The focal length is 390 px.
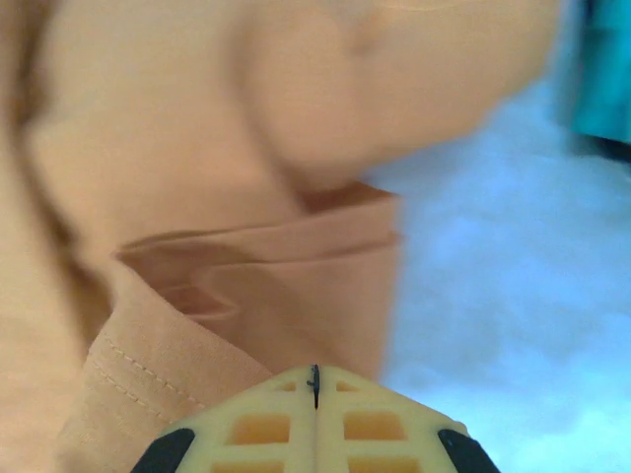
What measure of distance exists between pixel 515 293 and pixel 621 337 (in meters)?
0.044

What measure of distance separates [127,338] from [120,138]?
0.071m

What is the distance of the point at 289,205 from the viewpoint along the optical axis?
0.462 ft

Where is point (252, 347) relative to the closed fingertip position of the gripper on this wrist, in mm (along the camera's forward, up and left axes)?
(39, -1, 22)

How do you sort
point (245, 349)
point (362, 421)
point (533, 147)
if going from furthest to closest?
point (533, 147) > point (245, 349) > point (362, 421)

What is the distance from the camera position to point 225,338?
5.18 inches

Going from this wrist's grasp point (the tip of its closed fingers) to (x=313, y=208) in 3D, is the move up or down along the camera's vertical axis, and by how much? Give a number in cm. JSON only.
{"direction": "up", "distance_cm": 4.7}

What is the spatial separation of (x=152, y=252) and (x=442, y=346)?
10.8 centimetres

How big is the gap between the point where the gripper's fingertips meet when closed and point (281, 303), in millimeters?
46

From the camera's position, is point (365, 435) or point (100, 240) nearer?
point (365, 435)

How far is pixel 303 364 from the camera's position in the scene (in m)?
0.132

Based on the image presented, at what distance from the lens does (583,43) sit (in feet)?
0.528

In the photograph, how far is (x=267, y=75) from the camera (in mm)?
147

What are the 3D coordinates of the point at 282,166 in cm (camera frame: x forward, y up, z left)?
(14.3, 2.7, 1.2)

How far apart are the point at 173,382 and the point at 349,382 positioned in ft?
0.190

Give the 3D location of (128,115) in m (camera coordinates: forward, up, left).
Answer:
(0.139, 0.045, 0.068)

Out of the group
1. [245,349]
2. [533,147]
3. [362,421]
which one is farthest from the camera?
[533,147]

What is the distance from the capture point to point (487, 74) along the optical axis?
15.7 cm

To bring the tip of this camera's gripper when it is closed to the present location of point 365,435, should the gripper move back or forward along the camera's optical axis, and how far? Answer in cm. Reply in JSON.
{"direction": "back", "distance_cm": 2.1}

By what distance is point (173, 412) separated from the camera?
0.109 meters

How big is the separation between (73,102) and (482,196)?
15.7 centimetres

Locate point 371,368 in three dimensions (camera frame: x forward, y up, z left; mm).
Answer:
(134, -44, -19)

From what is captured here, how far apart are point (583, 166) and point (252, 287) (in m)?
0.139

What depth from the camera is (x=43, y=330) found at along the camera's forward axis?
0.424ft

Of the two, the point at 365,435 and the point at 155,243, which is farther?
the point at 155,243

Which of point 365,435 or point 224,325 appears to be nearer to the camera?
point 365,435

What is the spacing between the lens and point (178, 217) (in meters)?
0.138
